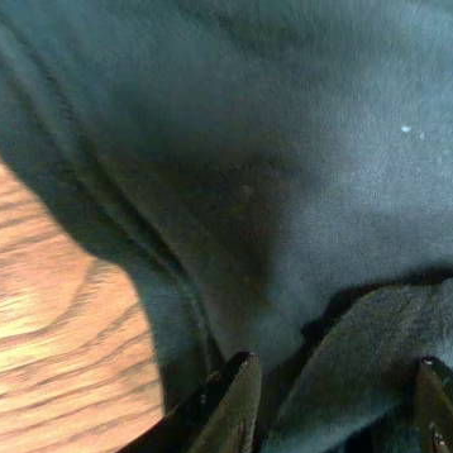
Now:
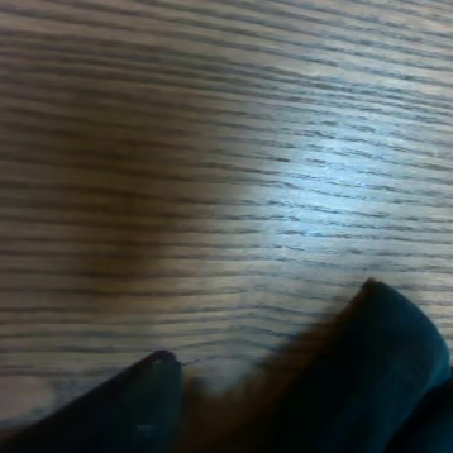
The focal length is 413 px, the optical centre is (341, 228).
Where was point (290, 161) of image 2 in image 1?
out of view
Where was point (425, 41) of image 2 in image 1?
out of view
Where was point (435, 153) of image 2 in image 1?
out of view
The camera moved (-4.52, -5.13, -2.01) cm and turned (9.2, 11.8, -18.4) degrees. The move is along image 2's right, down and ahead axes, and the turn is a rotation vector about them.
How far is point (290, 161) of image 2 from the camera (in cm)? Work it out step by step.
In image 1: out of view, so can't triangulate
Depth by eye: about 11.8 cm
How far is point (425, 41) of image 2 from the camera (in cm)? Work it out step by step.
In image 1: out of view, so can't triangulate
Depth by eye: about 12.3 cm
